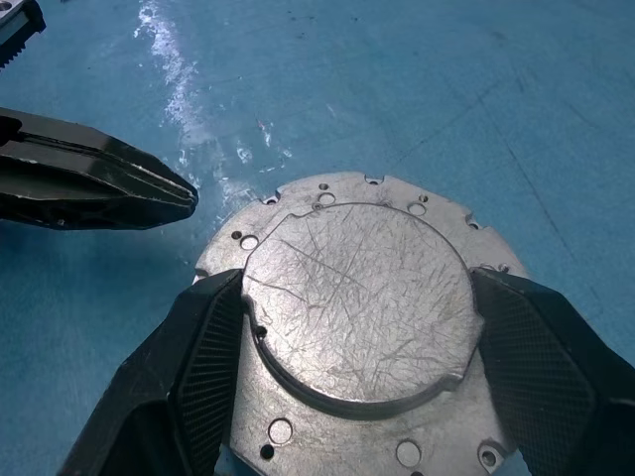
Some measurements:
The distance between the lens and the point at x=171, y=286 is 14.9 centimeters.
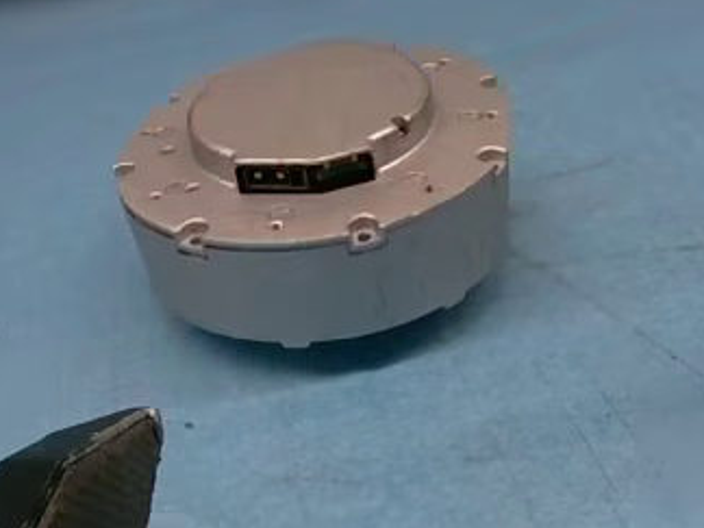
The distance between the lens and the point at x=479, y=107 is 21.3 centimeters.
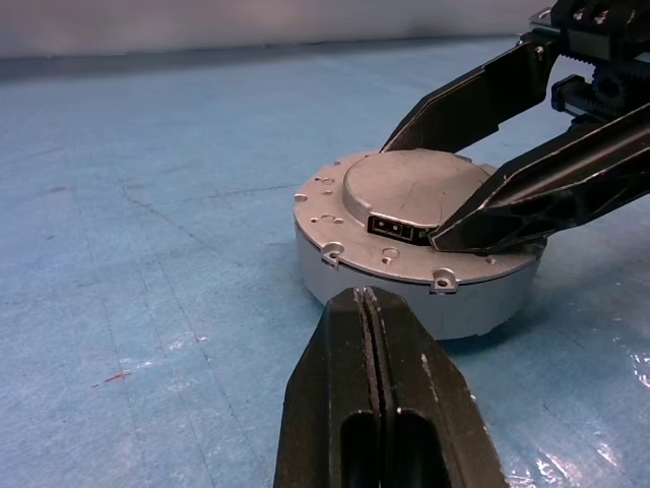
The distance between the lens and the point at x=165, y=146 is 25.7 centimeters.
